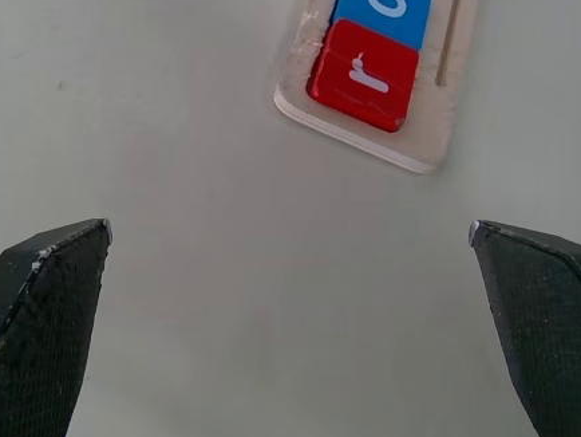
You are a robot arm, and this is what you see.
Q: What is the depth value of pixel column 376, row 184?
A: Approx. 15.7 centimeters.
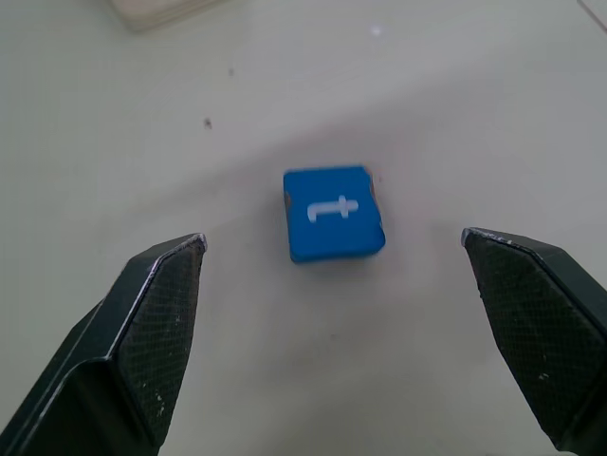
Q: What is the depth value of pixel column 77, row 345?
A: Approx. 5.8 centimeters.
